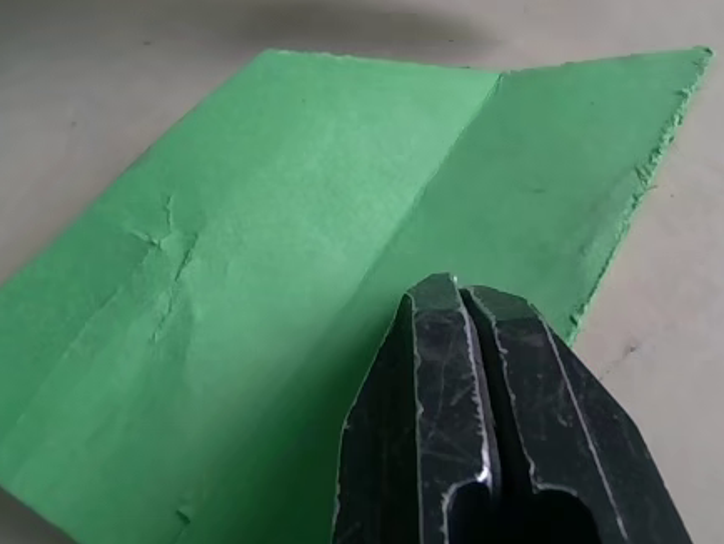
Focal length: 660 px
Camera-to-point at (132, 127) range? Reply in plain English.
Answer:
I'd estimate 0.143 metres.
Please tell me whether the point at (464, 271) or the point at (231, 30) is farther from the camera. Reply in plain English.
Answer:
It would be the point at (231, 30).
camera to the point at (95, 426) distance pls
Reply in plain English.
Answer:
Looks like 0.099 metres.
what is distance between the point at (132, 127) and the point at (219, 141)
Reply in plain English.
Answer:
approx 0.025 metres
